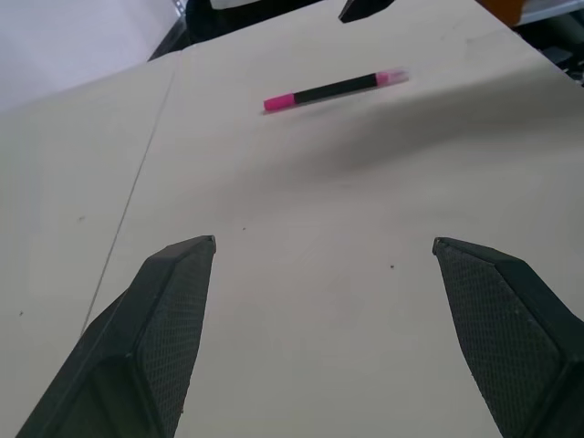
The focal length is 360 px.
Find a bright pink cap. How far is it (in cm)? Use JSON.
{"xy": [280, 102], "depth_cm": 36.8}
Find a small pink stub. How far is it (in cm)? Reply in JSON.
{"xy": [398, 75], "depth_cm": 34.8}
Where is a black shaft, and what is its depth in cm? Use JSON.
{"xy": [368, 81], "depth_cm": 34.5}
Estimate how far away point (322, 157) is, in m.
0.294
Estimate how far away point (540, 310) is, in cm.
6.4
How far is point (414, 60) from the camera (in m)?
0.358
